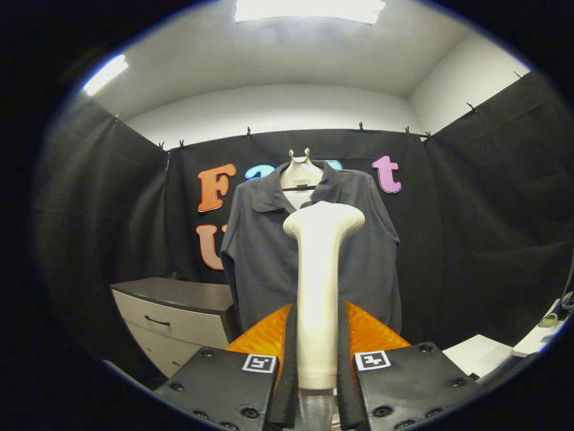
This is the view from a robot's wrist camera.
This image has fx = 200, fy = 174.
In this picture, how far from the camera is the shirt at 265,251?
Roughly 0.51 metres
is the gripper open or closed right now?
closed around something
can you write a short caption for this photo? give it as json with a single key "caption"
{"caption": "a gripper holding a white handheld tool in front of a dark collared garment on a hanger"}
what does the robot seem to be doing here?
it looks like it's getting ready to steam a hanging garment with a handheld steamer.
Looking at this photo, is the garment steamer at 318,287 farther from the camera than the spot at pixel 204,152? Return a boolean.
False
